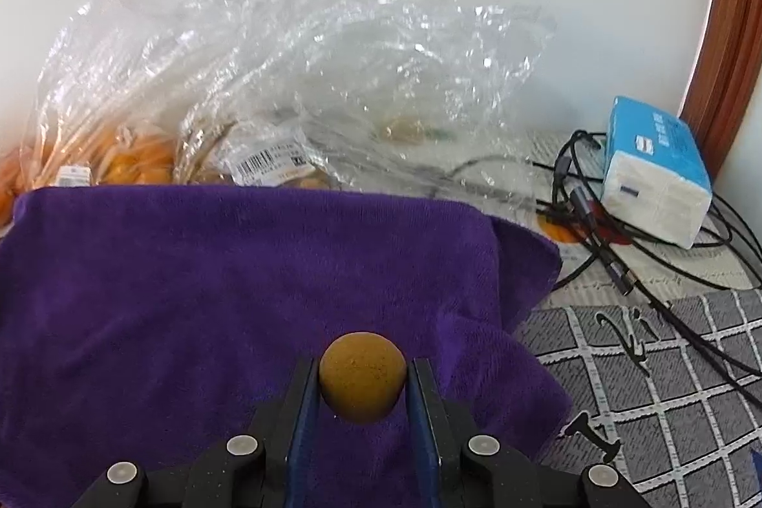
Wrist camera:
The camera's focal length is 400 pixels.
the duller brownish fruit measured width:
2.5 cm
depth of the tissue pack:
22.3 cm
